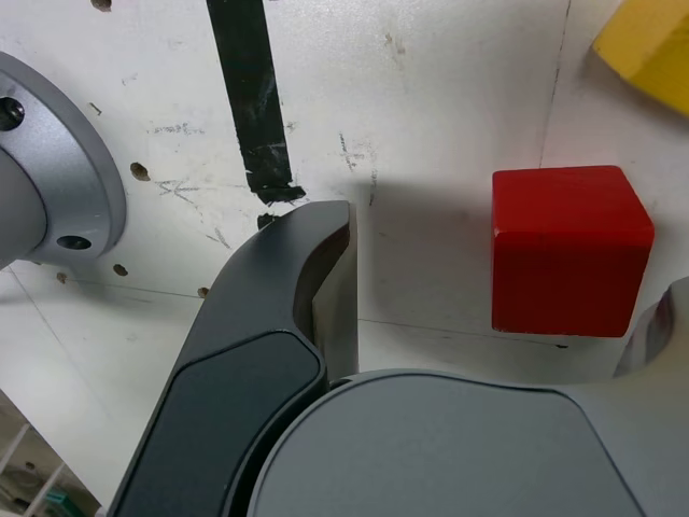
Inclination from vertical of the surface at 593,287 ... 88°
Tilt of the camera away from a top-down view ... 39°
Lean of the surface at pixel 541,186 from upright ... 4°
